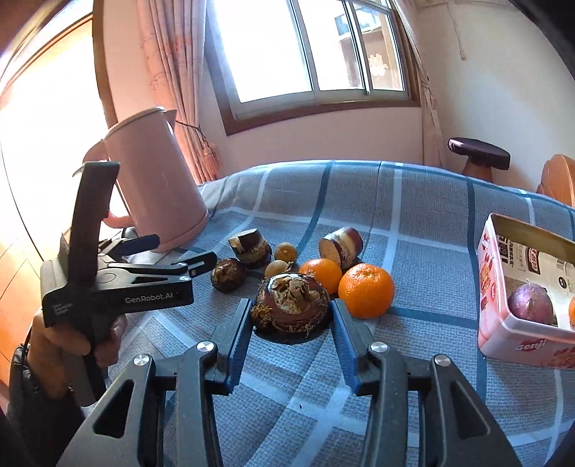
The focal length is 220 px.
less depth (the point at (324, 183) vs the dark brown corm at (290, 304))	the dark brown corm at (290, 304)
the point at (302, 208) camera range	0.310 meters
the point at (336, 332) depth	0.100 meters
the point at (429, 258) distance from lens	0.206 meters
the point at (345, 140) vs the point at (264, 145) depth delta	0.238 meters
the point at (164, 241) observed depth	0.325 meters
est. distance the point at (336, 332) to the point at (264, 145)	1.166 meters
